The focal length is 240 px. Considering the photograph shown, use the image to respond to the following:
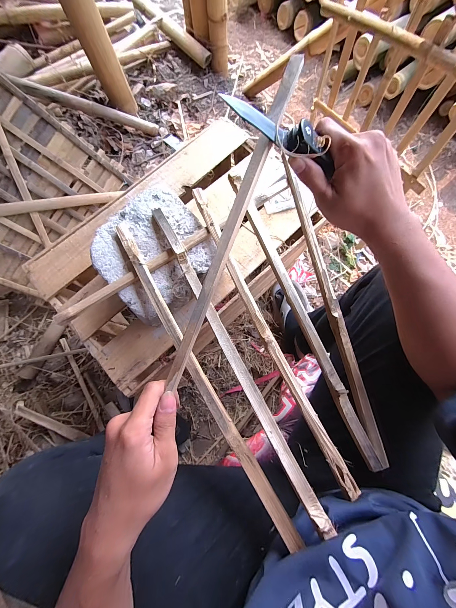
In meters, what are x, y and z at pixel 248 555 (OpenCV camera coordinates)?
(0.028, 0.344, 0.323)

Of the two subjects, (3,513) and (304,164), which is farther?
(3,513)

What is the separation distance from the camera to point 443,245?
0.92 meters

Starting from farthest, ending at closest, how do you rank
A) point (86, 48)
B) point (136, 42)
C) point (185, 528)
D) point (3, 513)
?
point (136, 42)
point (86, 48)
point (185, 528)
point (3, 513)

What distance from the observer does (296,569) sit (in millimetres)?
262

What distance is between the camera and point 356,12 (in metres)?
0.56

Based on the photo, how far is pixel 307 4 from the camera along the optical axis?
3.531 ft

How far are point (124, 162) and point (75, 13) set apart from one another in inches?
15.76

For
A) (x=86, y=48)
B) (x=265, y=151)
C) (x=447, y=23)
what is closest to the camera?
(x=265, y=151)

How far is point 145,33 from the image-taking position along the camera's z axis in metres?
1.08

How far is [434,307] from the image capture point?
0.843 ft

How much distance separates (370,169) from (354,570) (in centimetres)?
38.7

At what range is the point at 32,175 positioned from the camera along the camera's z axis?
27.34 inches

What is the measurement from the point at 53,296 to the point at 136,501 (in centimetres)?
45.3

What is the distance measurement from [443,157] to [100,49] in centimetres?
139.2

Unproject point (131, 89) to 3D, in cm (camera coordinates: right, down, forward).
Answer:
(-42.0, -93.0, 102.8)

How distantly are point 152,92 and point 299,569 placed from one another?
4.953 ft

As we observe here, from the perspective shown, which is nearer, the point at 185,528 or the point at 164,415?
the point at 164,415

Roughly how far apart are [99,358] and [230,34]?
176.9 centimetres

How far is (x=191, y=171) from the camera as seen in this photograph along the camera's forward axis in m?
0.55

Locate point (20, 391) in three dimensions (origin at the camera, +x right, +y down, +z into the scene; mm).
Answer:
(-657, 276, 749)

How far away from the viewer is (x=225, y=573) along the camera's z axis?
308mm

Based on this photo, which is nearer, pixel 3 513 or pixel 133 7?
pixel 3 513
